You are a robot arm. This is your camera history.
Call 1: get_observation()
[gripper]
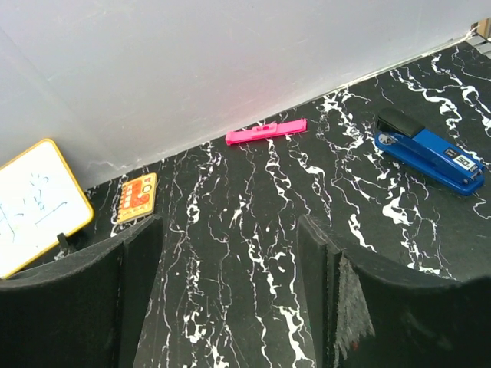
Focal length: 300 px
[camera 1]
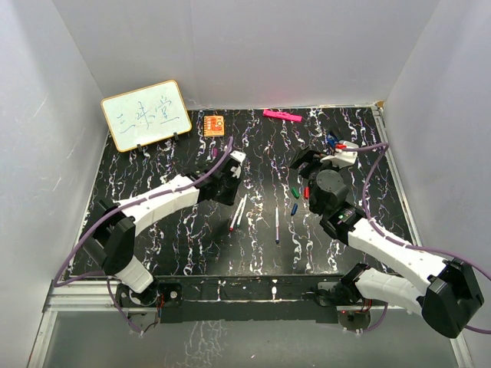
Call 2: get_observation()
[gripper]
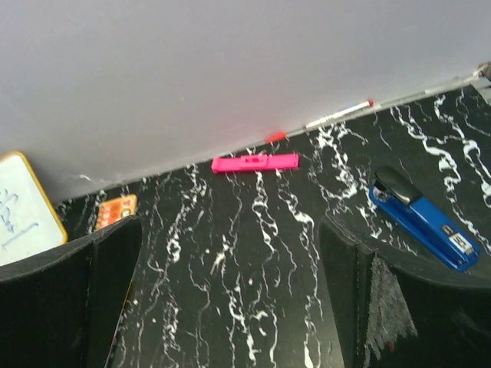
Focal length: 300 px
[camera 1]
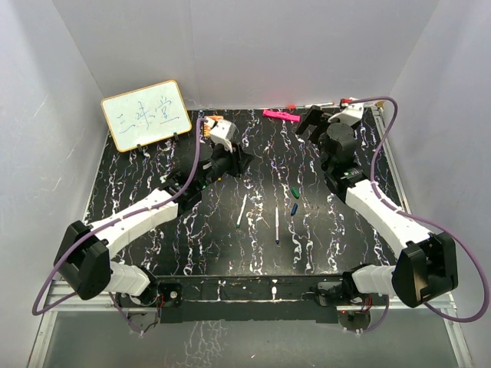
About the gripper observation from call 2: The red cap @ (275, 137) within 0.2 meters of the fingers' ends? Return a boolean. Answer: False
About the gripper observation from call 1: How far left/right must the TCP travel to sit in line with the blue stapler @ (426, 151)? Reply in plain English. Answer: 0.239 meters to the right.
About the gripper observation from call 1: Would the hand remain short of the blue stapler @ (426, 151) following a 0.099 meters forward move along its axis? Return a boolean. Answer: True
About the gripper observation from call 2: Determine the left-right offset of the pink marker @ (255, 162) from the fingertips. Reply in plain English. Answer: About 0.029 meters to the right, I think.
